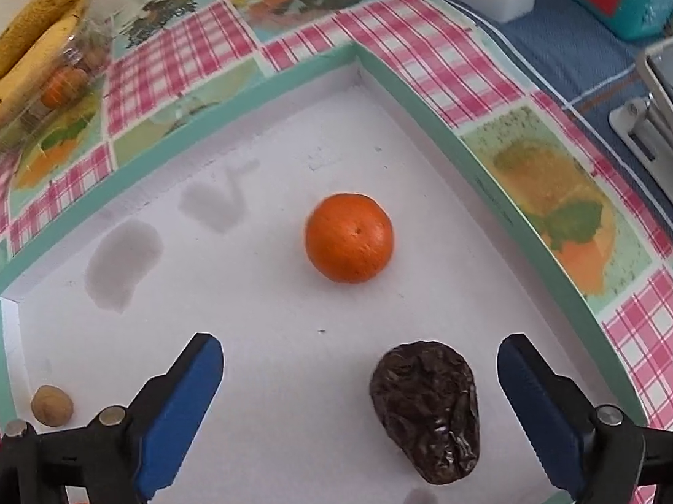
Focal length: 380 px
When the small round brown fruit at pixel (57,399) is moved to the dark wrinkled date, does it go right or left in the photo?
Right
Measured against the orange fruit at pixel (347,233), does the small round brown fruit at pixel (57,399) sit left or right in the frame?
Left
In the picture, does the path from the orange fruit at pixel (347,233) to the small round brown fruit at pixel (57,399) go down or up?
Down
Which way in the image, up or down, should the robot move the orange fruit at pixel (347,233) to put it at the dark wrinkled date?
Down
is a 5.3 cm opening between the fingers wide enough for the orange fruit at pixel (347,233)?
Yep
